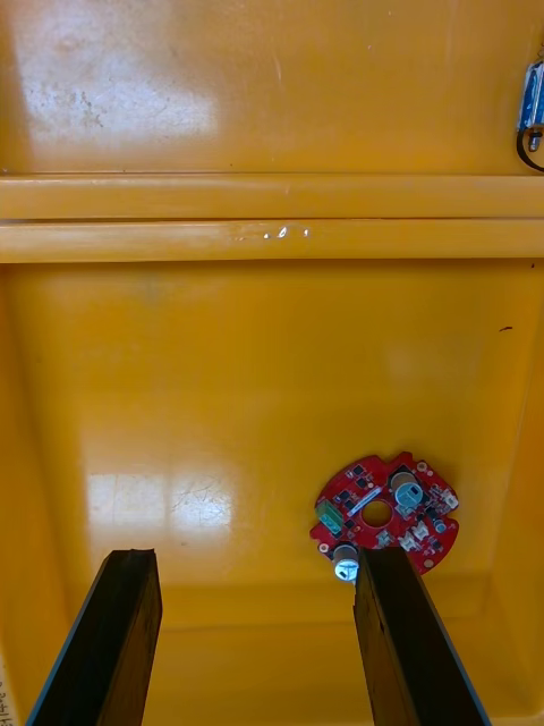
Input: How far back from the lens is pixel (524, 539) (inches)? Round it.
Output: 11
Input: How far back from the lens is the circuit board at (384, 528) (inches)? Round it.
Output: 11
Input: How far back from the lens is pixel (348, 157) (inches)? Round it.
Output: 9
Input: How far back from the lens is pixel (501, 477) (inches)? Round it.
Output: 11
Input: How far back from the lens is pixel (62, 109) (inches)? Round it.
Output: 8
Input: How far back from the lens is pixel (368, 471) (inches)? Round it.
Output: 11
